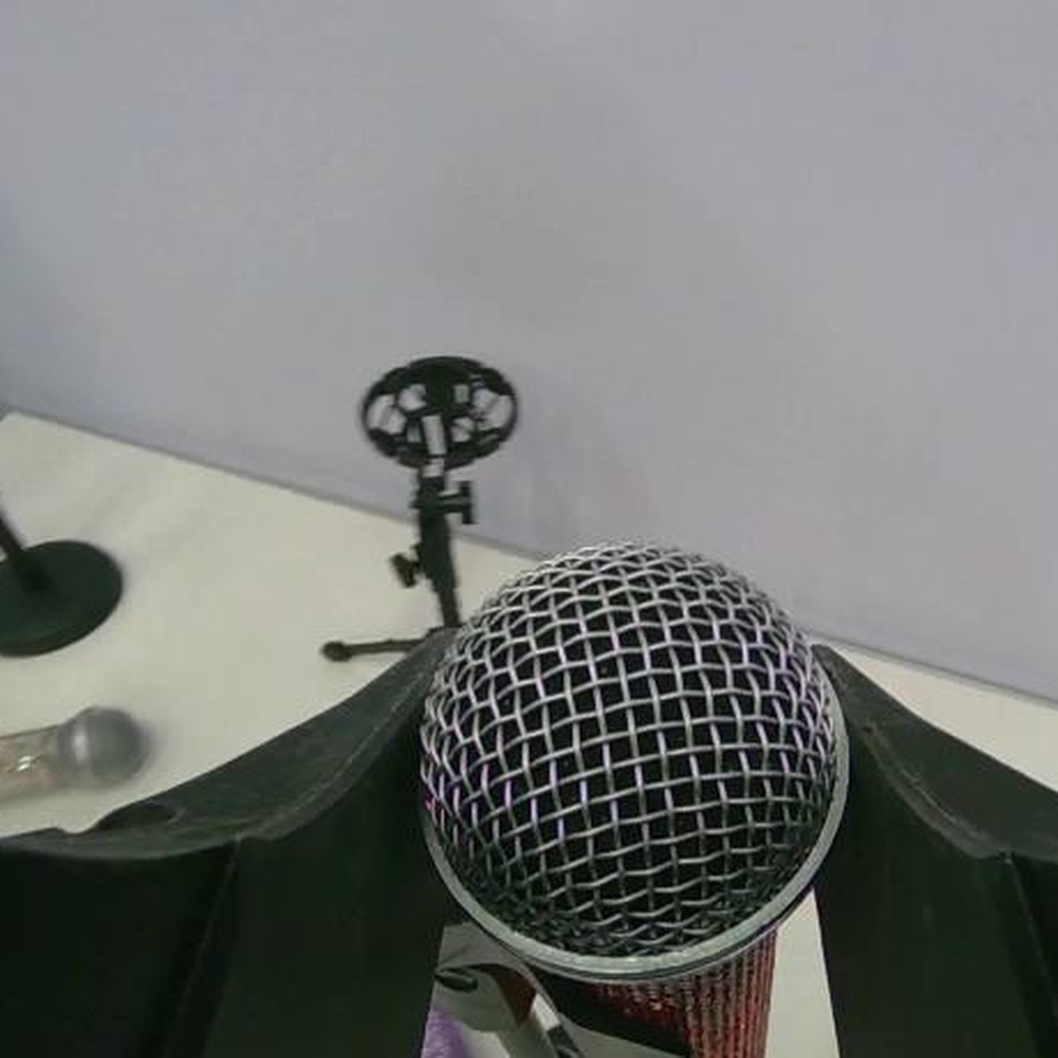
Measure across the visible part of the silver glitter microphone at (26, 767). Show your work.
Real span ≈ 4.1 cm
Edges: (20, 732), (31, 795)
Span in pixels = √((31 - 20)² + (795 - 732)²) = 64 px
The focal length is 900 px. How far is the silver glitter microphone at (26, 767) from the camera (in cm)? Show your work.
Depth = focal length × real span / span in pixels = 900 × 4.1 / 64 = 57.7 cm
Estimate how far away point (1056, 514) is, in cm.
56.6
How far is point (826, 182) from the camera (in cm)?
47.4
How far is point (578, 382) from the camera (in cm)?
62.4
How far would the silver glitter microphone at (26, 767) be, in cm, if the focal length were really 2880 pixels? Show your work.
Depth = focal length × real span / span in pixels = 2880 × 4.1 / 64 = 184.5 cm
